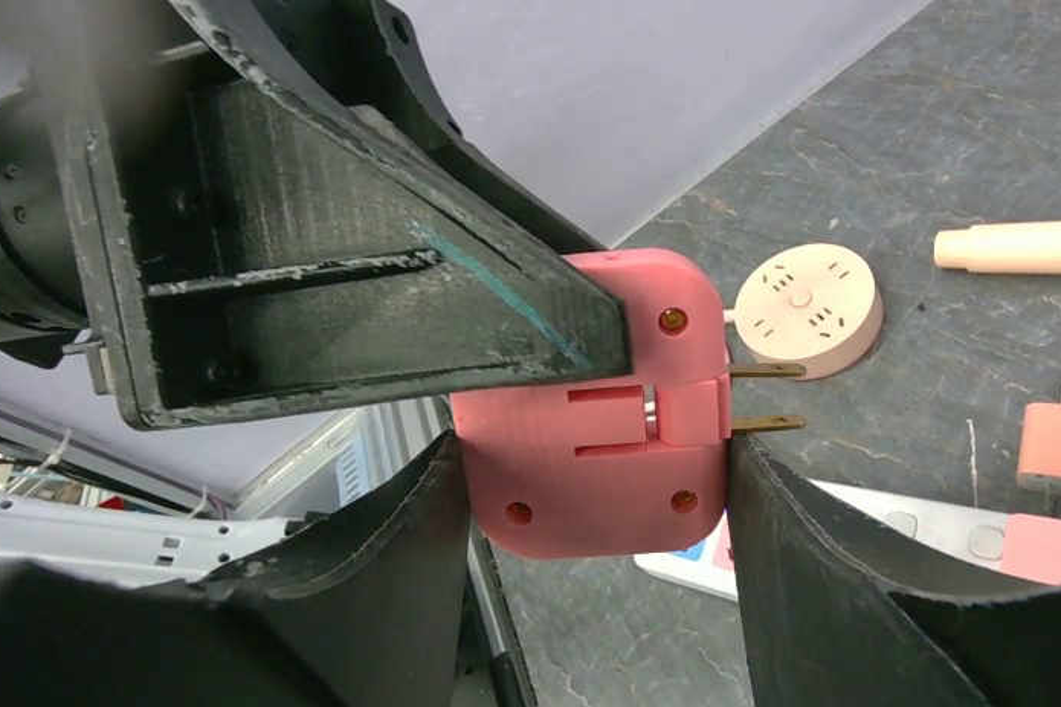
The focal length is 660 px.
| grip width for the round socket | 3.8 inches |
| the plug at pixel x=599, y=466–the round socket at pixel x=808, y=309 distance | 14.1 inches |
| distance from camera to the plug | 5.4 inches |
